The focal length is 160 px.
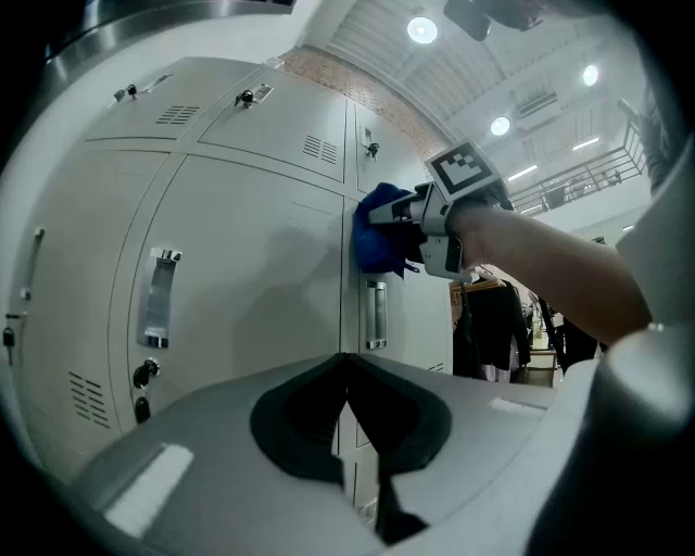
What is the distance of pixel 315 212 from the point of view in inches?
9.36

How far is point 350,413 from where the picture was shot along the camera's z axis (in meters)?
0.20

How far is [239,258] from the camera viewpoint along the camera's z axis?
0.563ft

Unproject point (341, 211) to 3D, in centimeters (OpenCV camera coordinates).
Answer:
(-1.1, -11.0, 26.4)

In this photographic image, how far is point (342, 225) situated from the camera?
0.26 m

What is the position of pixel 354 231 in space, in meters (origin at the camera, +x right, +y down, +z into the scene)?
(0.011, -0.074, 0.263)

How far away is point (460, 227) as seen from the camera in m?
0.16

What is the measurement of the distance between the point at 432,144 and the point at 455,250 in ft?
13.59

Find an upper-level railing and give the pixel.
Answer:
(592, 179)

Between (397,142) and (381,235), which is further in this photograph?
(397,142)

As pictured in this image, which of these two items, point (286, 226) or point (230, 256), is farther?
point (286, 226)

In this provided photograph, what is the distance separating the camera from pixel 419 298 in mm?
321

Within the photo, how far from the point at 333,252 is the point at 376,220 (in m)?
0.08

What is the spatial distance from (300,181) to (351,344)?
0.26 m

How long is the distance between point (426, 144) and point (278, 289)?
152.65 inches

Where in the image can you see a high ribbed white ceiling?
(369, 55)

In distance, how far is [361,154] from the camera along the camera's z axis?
1.088ft

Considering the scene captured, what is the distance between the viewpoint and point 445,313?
365 mm

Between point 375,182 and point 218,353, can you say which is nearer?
point 218,353
